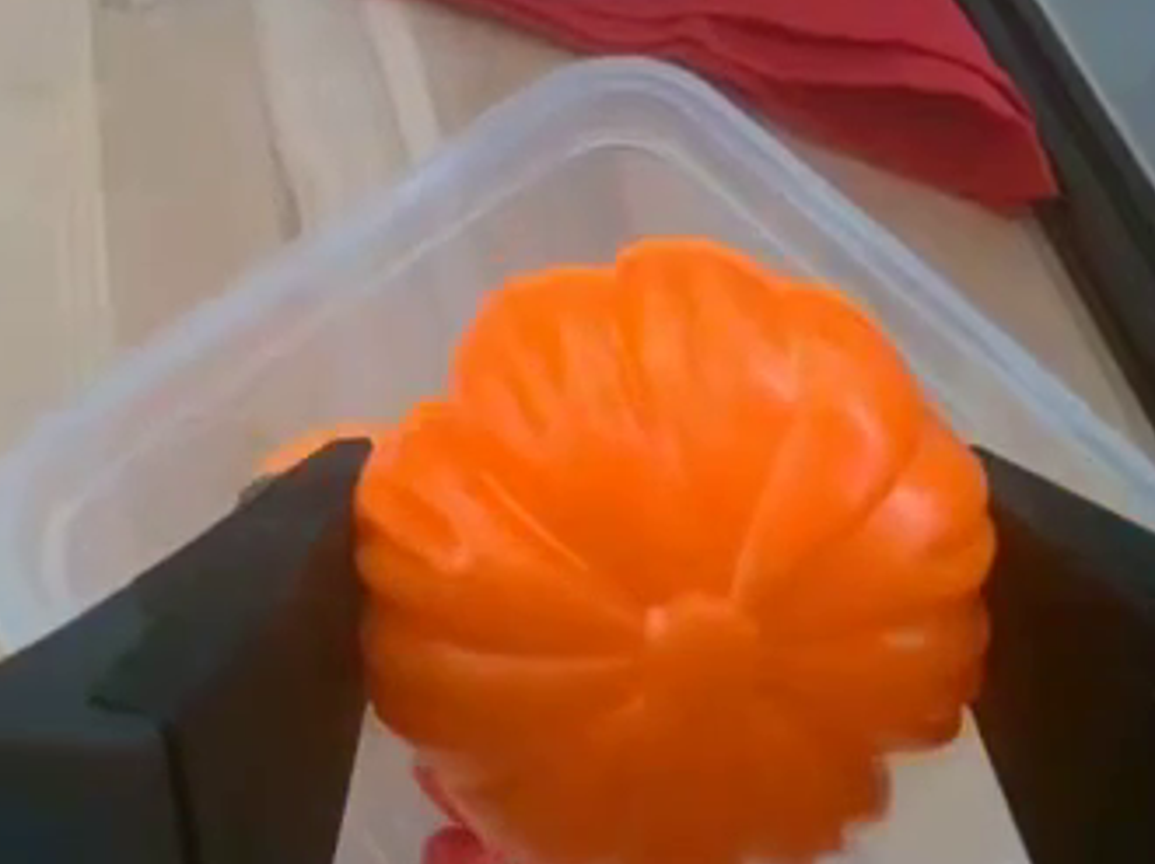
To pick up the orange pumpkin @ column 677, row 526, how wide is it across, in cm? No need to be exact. 4
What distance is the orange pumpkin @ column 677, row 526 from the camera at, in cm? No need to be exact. 8
